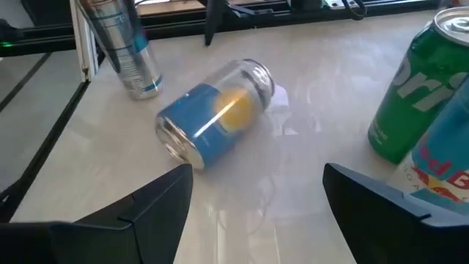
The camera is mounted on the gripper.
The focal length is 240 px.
Gust hitting the blue-and-silver soda can seen at (111,15) on its outward-facing side: would it move left or right in the photo?
right
If the camera fired its flash, would the blue soda can seen at (430,176) catch more of that light than the blue-and-silver soda can seen at (111,15)?
yes
If the gripper pulled the blue-and-silver soda can seen at (111,15) sideways toward itself, which way would the blue-and-silver soda can seen at (111,15) slide, left or right, from the camera's view?
right
In standard image coordinates, where y grows downward, which of the green can seen at (434,68) or the blue soda can seen at (430,176) has the larger y value?
the blue soda can
If the photo is trimmed a little at a time from the top, which of the blue soda can seen at (430,176) or the green can seen at (434,68) gets cut off first?
the green can
